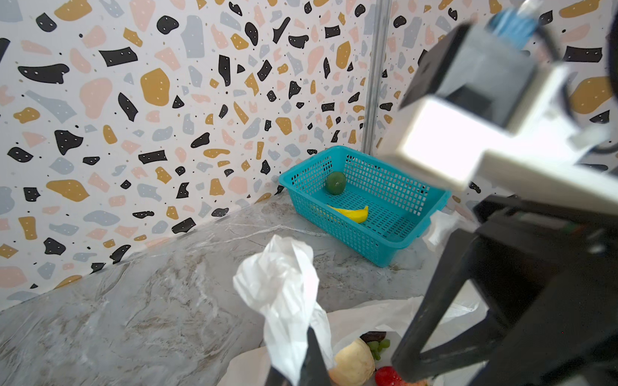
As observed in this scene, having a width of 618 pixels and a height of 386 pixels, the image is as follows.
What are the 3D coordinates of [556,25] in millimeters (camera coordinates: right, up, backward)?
(463, 293, -498)

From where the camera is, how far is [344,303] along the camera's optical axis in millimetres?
485

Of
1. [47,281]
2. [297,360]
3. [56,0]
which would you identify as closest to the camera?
[297,360]

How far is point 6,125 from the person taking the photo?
1.301 feet

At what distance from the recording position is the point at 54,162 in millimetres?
450

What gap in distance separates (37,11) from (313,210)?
0.56m

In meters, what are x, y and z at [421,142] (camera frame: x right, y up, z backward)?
(0.036, 0.015, -0.083)

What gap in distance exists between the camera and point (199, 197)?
2.150 ft

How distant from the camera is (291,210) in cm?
70.6

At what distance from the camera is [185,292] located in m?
0.51

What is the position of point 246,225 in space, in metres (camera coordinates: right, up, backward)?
(-0.169, -0.082, -0.665)

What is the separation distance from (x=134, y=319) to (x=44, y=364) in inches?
5.38

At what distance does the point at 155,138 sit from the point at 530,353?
629mm

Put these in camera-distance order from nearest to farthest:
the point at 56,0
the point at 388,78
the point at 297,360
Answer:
the point at 297,360 → the point at 56,0 → the point at 388,78

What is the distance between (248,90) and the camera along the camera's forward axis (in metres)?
0.62

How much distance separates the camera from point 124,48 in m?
0.45

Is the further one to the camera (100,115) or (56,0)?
(100,115)

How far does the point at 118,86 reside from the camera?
0.46 m

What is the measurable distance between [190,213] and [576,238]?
27.55 inches

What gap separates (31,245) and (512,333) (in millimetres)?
735

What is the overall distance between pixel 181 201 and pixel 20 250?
11.85 inches

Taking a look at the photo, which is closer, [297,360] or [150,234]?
[297,360]

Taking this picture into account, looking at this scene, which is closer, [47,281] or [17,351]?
[17,351]
